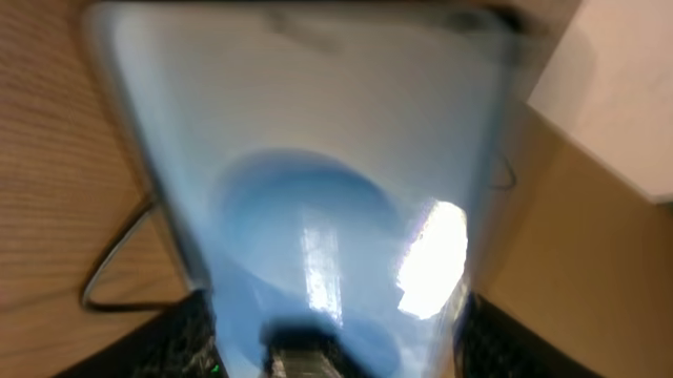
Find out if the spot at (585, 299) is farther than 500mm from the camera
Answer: yes
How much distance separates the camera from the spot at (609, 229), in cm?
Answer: 78
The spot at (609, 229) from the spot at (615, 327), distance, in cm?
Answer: 22
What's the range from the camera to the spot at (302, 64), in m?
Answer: 0.18
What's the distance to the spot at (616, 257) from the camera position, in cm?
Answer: 77
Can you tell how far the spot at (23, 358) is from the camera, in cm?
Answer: 21
